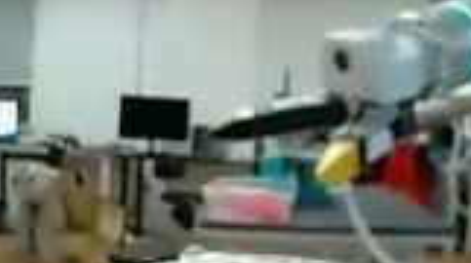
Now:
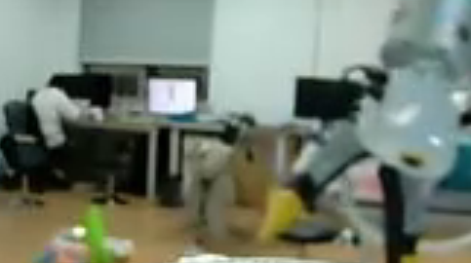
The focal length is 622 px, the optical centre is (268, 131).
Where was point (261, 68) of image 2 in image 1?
[83, 88]
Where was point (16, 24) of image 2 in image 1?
out of view
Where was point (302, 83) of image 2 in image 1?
[127, 102]
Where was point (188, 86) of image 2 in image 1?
[9, 107]
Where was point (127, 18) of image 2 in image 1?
out of view
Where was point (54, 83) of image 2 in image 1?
out of view
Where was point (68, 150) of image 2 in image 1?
out of view
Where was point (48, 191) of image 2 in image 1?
out of view
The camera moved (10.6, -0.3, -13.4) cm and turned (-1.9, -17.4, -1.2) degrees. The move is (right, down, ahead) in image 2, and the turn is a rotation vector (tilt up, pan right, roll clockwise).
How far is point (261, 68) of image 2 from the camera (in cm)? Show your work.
In image 1: (83, 88)
Lens distortion: too large to triangulate
Depth by eye ~ 527.0 cm
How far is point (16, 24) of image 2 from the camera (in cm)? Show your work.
In image 1: out of view, so can't triangulate
Depth by eye ~ 533.2 cm
